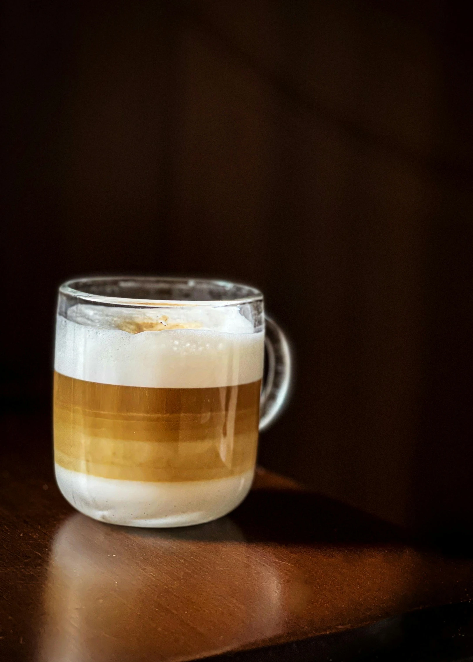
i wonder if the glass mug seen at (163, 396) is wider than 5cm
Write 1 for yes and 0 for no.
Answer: 1
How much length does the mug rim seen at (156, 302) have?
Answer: 8.1cm
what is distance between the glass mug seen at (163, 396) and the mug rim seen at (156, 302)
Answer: 3.7cm
